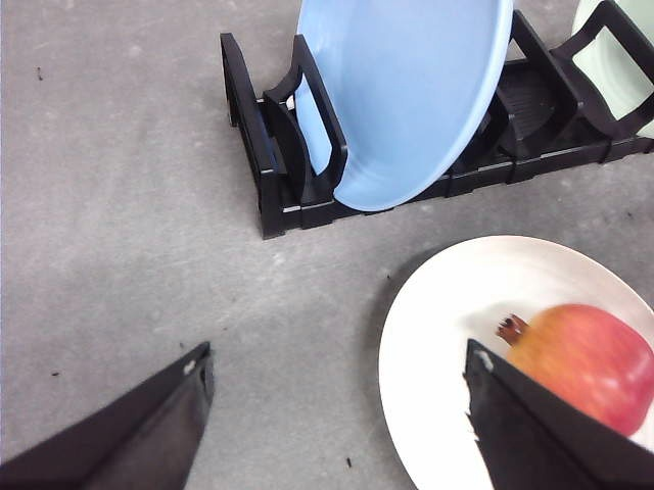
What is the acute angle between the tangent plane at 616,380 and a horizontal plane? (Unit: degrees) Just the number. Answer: 14
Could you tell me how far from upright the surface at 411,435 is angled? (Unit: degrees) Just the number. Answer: 67
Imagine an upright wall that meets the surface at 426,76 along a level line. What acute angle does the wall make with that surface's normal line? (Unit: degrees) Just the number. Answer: 76
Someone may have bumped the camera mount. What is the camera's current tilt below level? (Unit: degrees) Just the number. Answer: 62
